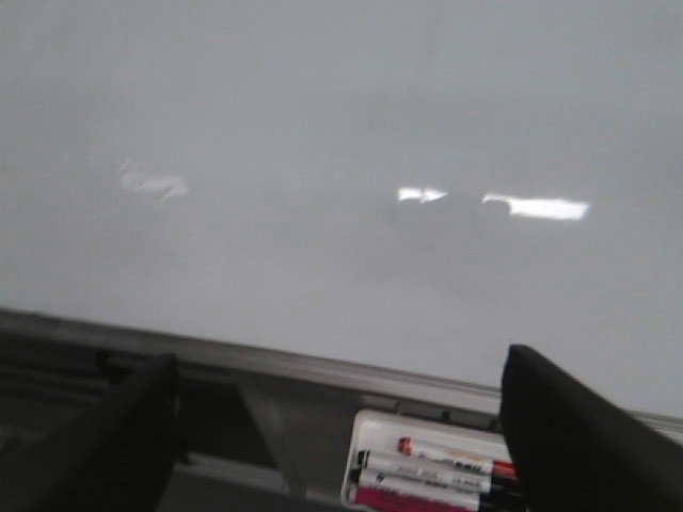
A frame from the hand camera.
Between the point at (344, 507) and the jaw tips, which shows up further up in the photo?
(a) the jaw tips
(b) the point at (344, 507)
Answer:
(a)
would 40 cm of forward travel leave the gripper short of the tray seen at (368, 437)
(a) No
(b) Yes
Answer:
(a)
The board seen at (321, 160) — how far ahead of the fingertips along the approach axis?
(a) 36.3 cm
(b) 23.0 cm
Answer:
(b)
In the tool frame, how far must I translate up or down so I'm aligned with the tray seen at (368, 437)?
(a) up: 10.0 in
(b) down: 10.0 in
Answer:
(b)
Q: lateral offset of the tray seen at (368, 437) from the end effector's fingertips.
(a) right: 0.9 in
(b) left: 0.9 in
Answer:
(a)
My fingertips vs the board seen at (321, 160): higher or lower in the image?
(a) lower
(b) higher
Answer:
(a)
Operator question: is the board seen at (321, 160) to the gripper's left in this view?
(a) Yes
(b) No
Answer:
(a)
